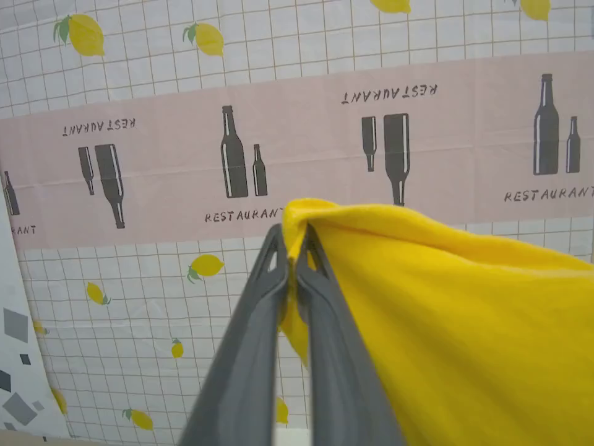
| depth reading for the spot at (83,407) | 29.7in |
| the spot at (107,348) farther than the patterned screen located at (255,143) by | 4.4in |
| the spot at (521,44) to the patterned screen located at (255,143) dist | 20.9in |
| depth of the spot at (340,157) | 23.6in |
